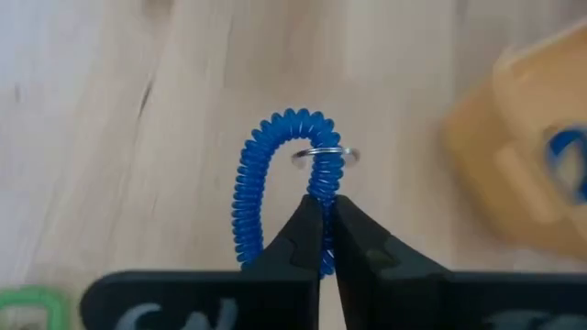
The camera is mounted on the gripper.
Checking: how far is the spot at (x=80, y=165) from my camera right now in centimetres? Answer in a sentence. The distance from the camera to the spot at (x=80, y=165) is 20.1 cm.
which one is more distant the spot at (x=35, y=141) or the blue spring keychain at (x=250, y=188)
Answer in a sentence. Comparing how far the spot at (x=35, y=141) and the blue spring keychain at (x=250, y=188) are from the camera, the farther is the spot at (x=35, y=141).
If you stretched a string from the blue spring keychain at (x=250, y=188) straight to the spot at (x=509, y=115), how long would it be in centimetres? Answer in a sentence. A string stretched from the blue spring keychain at (x=250, y=188) to the spot at (x=509, y=115) would measure 14.1 cm.
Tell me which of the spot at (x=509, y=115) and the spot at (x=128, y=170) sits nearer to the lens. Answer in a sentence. Out of the spot at (x=509, y=115) and the spot at (x=128, y=170), closest to the camera is the spot at (x=509, y=115).
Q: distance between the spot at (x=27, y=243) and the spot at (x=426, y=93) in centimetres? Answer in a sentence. From the spot at (x=27, y=243) to the spot at (x=426, y=93) it is 30.3 cm.
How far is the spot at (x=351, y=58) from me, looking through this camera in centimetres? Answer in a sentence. Measured from the camera, the spot at (x=351, y=58) is 23.9 cm away.
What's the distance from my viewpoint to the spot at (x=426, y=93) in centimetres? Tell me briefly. The depth of the spot at (x=426, y=93) is 24.1 cm.
